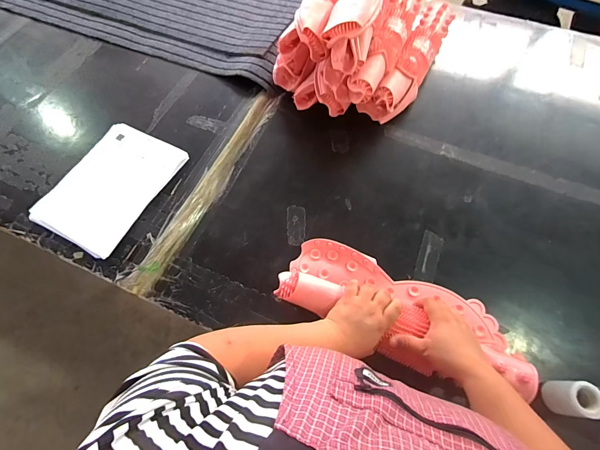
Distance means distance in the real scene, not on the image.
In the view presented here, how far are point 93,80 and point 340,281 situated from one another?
891 millimetres

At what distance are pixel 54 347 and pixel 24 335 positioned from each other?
15.6 cm

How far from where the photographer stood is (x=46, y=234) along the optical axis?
0.667 meters

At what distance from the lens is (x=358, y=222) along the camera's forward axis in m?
0.724

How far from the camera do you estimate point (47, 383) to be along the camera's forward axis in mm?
1339

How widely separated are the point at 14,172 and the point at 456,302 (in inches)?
40.16

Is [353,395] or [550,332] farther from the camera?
[550,332]

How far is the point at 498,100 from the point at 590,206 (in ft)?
1.154

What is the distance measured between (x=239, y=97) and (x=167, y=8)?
1.536 feet

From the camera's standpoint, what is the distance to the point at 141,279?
24.97 inches

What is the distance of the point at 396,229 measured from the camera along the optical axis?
722 mm

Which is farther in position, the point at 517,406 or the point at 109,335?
the point at 109,335

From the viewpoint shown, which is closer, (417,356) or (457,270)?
(417,356)

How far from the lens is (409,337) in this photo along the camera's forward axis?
51.9cm

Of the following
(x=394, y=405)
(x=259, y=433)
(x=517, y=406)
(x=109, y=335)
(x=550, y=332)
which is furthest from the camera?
(x=109, y=335)

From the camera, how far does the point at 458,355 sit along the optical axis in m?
0.479

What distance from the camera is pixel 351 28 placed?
0.654 metres

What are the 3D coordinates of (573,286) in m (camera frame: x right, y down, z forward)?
(0.535, 0.121, 0.654)

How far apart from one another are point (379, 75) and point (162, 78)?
590 mm

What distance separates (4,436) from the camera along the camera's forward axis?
1245 millimetres

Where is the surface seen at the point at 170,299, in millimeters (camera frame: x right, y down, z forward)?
(-260, 148, 629)

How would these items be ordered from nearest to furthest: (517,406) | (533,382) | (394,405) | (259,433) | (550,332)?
(259,433)
(394,405)
(517,406)
(533,382)
(550,332)

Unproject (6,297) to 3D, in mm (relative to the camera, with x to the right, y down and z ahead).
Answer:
(-1385, 342, 1447)
